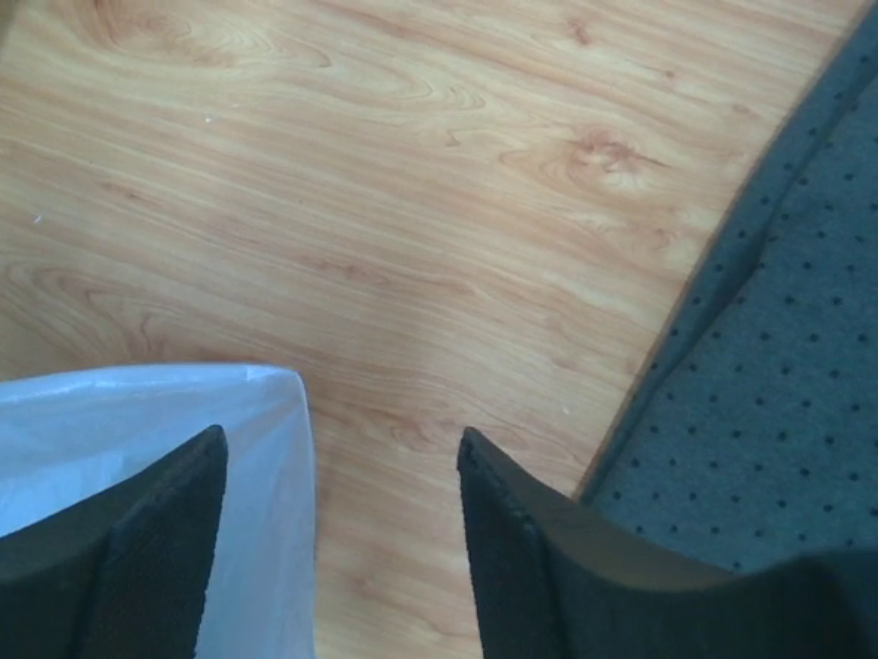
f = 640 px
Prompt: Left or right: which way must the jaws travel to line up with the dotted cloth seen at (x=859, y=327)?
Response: Right

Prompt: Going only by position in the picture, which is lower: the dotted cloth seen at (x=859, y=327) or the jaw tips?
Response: The jaw tips

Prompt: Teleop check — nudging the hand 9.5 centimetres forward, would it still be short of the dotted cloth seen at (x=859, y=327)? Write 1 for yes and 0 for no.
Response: 1

